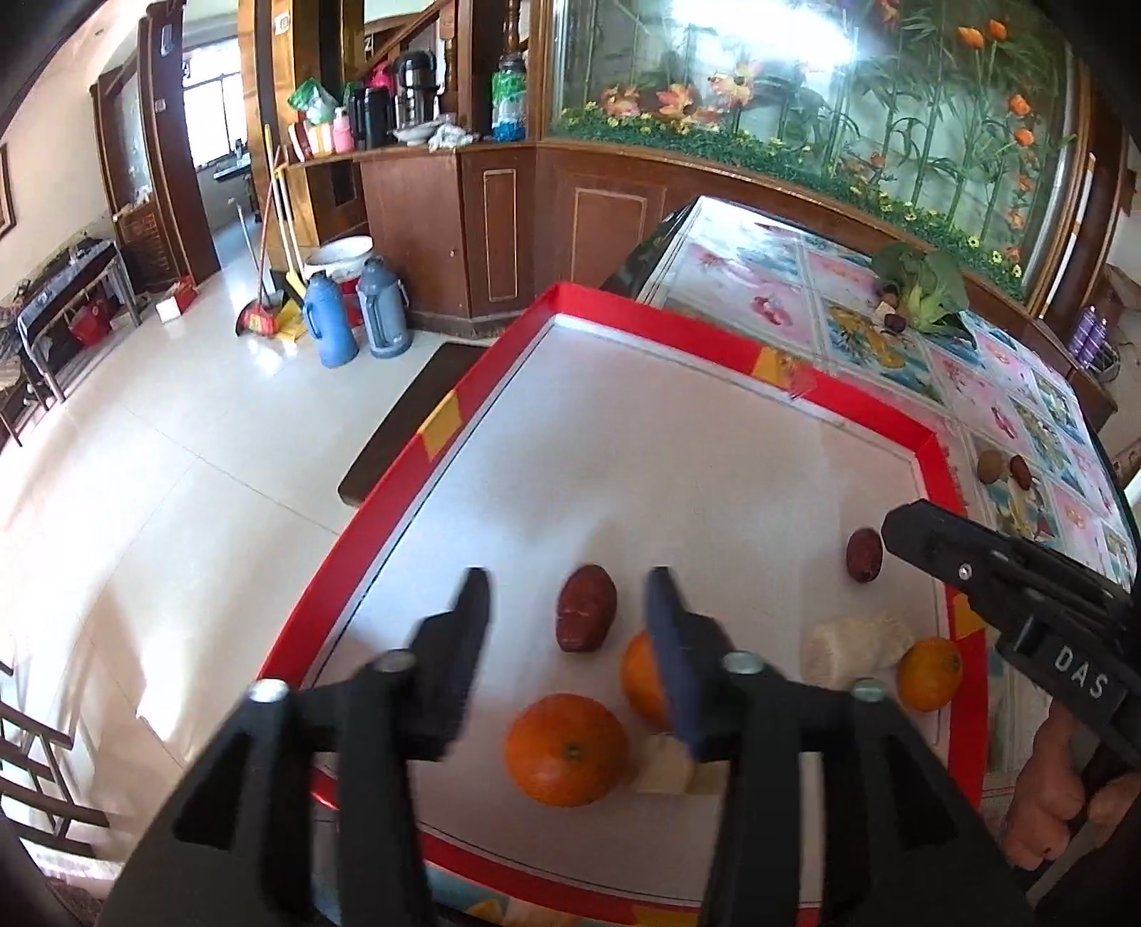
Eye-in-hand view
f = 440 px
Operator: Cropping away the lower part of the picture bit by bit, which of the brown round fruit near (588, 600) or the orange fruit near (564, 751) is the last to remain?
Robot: The brown round fruit
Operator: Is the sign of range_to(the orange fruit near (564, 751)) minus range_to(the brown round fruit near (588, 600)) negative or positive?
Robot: Negative
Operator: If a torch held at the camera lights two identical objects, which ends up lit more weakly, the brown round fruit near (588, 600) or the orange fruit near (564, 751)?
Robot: The brown round fruit
